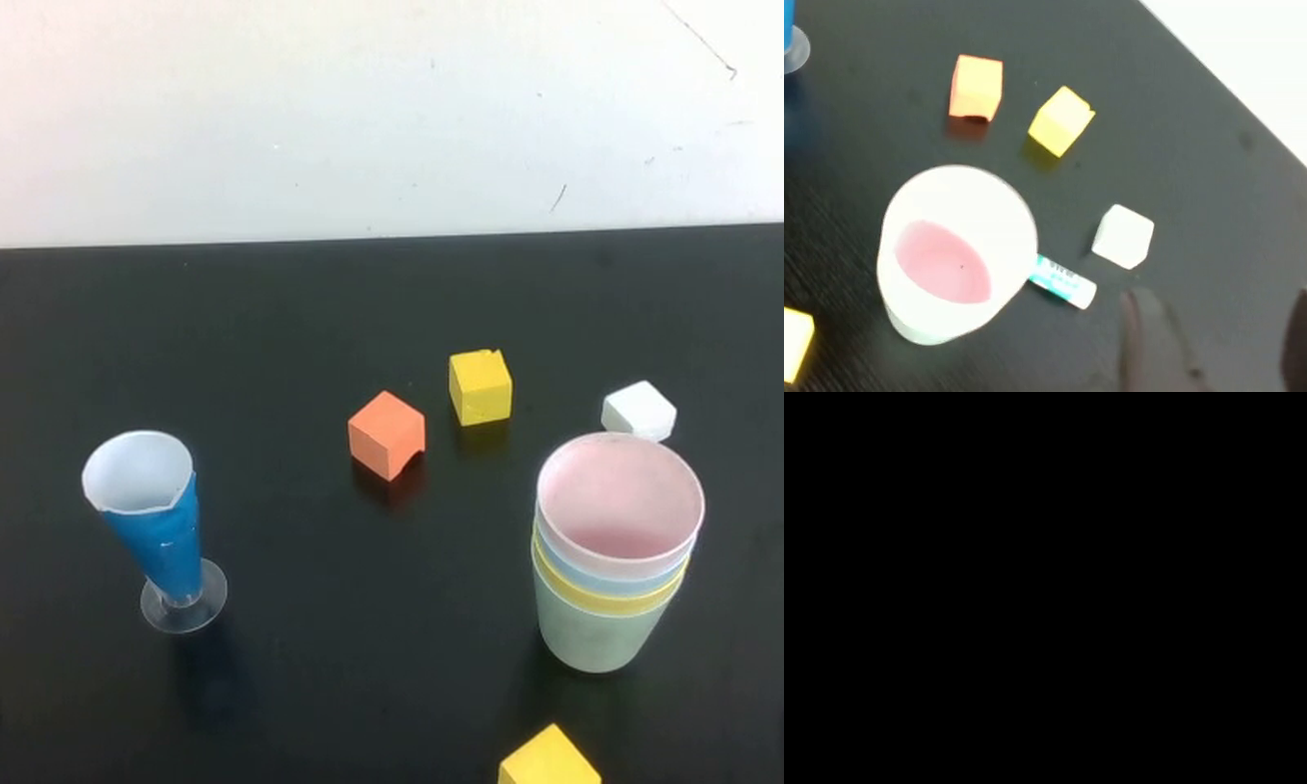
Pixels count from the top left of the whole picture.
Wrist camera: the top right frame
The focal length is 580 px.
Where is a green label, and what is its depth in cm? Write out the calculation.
Position in the image: (1061, 281)
Opposite edges: (1055, 295), (1069, 269)
Apparent size = √((1069 - 1055)² + (295 - 269)²) = 30 px
True size ≈ 2.2 cm
Distance = focal length × true size / apparent size = 580 × 2.2 / 30 = 42.5 cm
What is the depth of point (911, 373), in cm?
37.8
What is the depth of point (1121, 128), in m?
0.522
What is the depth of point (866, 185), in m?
0.429
